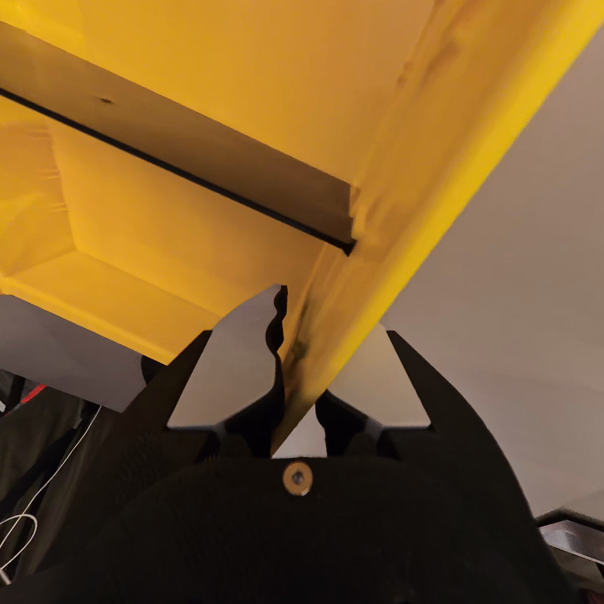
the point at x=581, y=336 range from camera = 146 mm
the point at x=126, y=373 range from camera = 310 mm
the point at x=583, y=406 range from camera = 171 mm
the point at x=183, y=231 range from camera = 163 mm
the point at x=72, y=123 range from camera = 78 mm
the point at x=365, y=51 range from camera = 98 mm
